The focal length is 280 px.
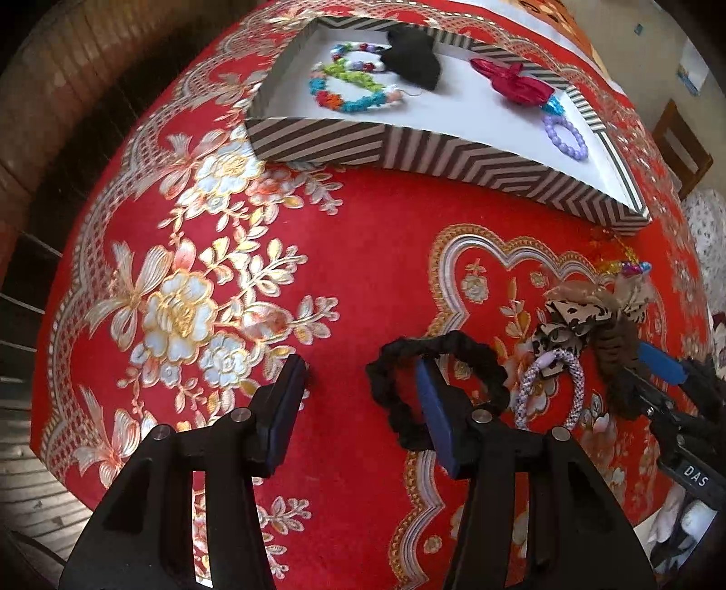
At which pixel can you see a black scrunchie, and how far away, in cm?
(472, 349), 12.5 cm

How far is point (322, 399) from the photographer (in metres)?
0.124

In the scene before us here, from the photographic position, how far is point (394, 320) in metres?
0.137

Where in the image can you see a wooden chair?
(680, 149)

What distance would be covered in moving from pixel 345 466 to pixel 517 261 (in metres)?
0.150

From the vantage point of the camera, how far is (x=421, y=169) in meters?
0.154

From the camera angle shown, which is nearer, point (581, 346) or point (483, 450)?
point (483, 450)

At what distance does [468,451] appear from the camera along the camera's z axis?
0.223 feet

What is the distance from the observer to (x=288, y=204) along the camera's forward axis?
152 millimetres

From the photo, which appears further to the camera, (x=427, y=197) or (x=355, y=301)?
(x=427, y=197)

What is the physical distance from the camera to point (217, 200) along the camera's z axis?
0.494ft

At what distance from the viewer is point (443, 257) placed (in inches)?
5.83

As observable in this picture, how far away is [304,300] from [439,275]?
0.236 feet

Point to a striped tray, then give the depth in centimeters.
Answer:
[435, 154], 13.9 centimeters

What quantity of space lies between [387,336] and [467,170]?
10.9 centimetres

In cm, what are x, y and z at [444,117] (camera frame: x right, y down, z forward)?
(6.7, -14.3, 18.2)

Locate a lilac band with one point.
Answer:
(571,385)

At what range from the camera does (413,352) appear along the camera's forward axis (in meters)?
0.127

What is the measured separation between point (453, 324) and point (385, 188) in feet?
0.290

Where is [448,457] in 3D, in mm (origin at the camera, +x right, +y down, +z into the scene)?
(26, 47, 70)

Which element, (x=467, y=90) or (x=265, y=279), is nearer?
(x=265, y=279)
